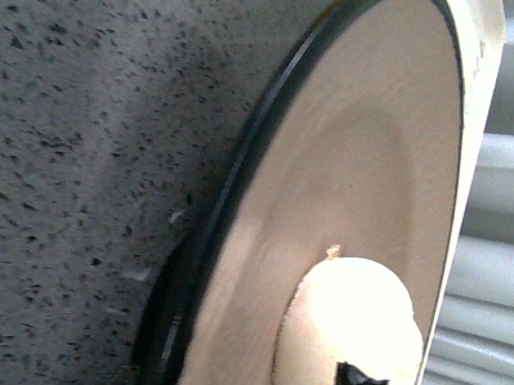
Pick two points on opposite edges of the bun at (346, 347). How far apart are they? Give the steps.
True size ≈ 4.5 cm
Edge pixels: (282, 318), (416, 378)
Size in pixels = √((416 − 282)² + (378 − 318)²) = 147 px
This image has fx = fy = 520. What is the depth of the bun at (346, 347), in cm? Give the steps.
Distance from the camera = focal length × true size ÷ size in pixels = 520 × 4.5 ÷ 147 = 15.9 cm
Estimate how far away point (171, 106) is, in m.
0.137
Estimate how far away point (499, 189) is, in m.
0.540
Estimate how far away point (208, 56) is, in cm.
14.6
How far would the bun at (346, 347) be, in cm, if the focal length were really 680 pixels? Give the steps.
Distance from the camera = focal length × true size ÷ size in pixels = 680 × 4.5 ÷ 147 = 20.8 cm
